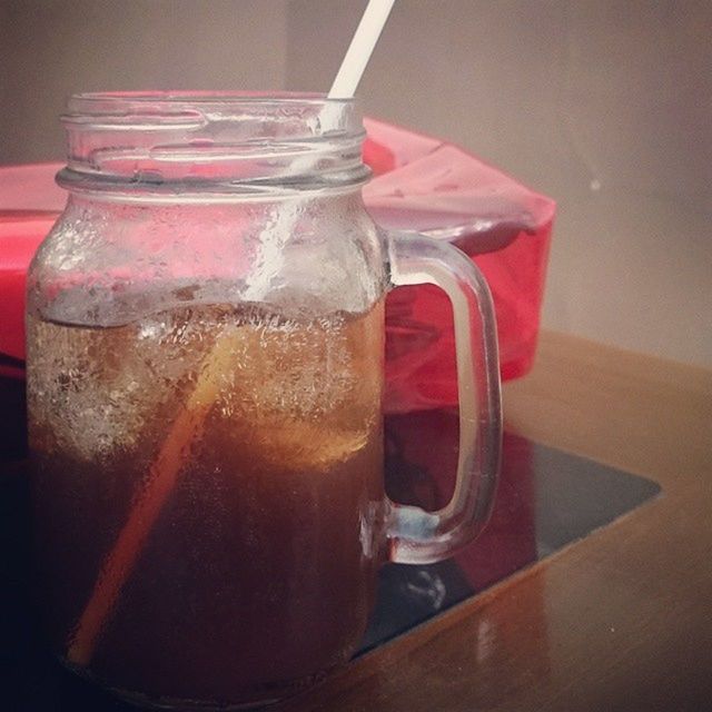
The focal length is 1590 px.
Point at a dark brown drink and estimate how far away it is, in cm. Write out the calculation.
Position in the image: (208, 496)
Opposite edges: (195, 700), (221, 309)
Span in pixels = sqrt((221 - 195)**2 + (700 - 309)**2) = 392 px
Physical span ~ 8.2 cm
Depth = focal length * physical span / span in pixels = 1590 * 8.2 / 392 = 33.3 cm
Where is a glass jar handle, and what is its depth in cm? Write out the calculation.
Position in the image: (474, 402)
Opposite edges: (452, 553), (456, 248)
Span in pixels = sqrt((456 - 452)**2 + (553 - 248)**2) = 305 px
Physical span ~ 7.0 cm
Depth = focal length * physical span / span in pixels = 1590 * 7.0 / 305 = 36.5 cm
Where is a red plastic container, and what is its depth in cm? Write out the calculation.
Position in the image: (477, 231)
Opposite edges: (446, 142), (455, 403)
Span in pixels = sqrt((455 - 446)**2 + (403 - 142)**2) = 261 px
Physical span ~ 8.3 cm
Depth = focal length * physical span / span in pixels = 1590 * 8.3 / 261 = 50.6 cm
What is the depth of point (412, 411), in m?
0.508
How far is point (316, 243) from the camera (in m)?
0.344
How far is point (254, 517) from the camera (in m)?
0.330
